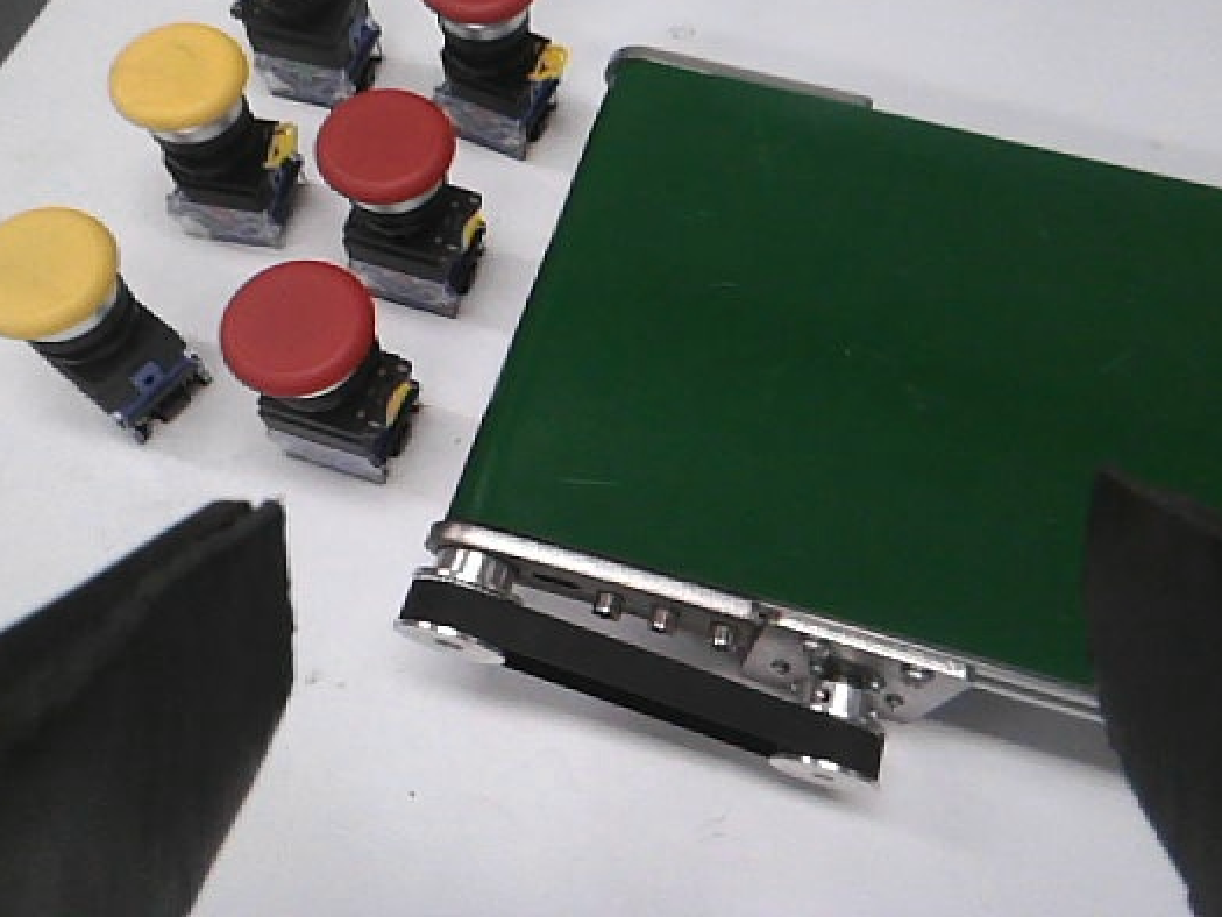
How far should the jaws open to grab the red button near (299, 322)? 3.7 centimeters.
the depth at the red button near (299, 322)? 29.0 centimeters.
What's the depth of the yellow button near (40, 275) in this frame? 29.3 centimeters.
